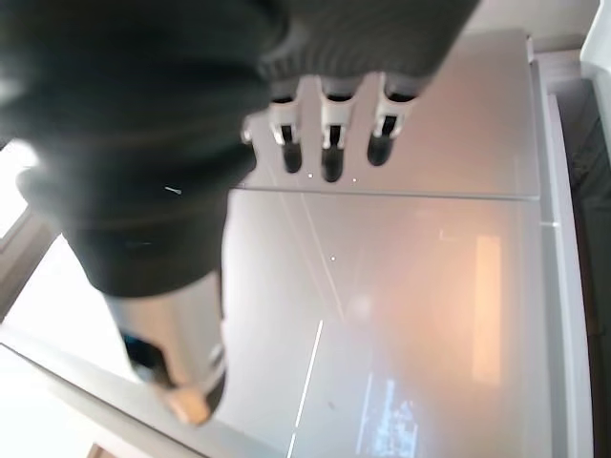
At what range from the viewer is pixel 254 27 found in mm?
50

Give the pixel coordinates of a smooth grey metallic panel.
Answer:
[421,304]

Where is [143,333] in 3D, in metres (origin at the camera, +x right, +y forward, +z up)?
(-0.033, 0.068, -0.020)

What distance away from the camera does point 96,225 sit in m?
0.054

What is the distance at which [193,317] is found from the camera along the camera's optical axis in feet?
0.231

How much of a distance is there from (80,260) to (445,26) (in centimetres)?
9.2

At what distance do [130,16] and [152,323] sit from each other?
0.056 metres

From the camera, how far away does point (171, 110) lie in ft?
0.160

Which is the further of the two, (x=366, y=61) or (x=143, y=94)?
(x=366, y=61)

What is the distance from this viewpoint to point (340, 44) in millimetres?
65

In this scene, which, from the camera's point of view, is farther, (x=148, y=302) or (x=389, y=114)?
(x=389, y=114)

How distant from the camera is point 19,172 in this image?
0.169 ft

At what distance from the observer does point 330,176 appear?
0.202 m

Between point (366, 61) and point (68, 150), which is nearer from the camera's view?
point (68, 150)

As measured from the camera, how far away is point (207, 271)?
69 mm

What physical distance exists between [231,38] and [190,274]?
0.147ft

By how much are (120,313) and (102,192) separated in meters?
0.028

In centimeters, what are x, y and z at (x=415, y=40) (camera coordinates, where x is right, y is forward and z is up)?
(2.8, 6.8, 4.6)
